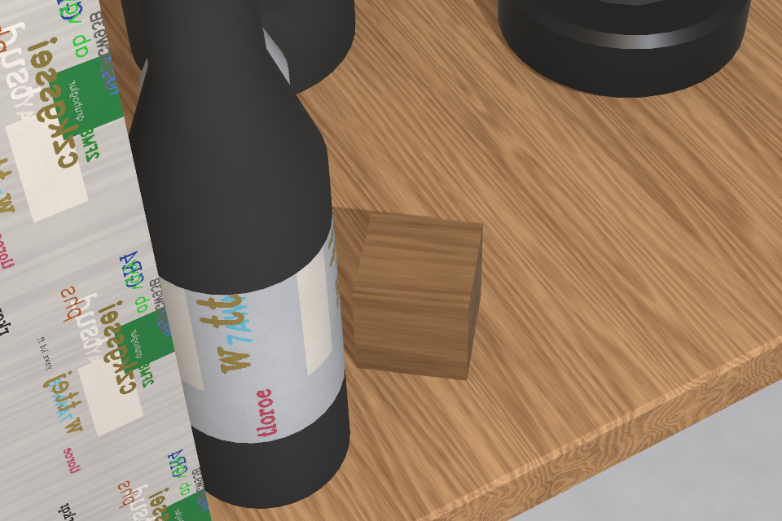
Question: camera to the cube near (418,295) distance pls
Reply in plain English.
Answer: About 21.0 inches from the camera.

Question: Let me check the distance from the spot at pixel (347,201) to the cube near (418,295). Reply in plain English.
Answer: Looks like 3.8 inches.

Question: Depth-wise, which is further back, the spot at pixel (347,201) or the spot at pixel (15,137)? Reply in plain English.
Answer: The spot at pixel (347,201) sits farther back.

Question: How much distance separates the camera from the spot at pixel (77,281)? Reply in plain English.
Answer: 14.3 inches from the camera.

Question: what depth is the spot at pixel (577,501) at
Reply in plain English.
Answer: The camera is 49.6 inches from the spot at pixel (577,501).

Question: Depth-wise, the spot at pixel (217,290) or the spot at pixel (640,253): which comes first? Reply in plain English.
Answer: The spot at pixel (217,290) is nearer the lens.

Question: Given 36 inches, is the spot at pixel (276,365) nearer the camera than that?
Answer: yep

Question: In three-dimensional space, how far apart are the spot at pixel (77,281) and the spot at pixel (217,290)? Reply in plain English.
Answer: Around 3.1 inches.

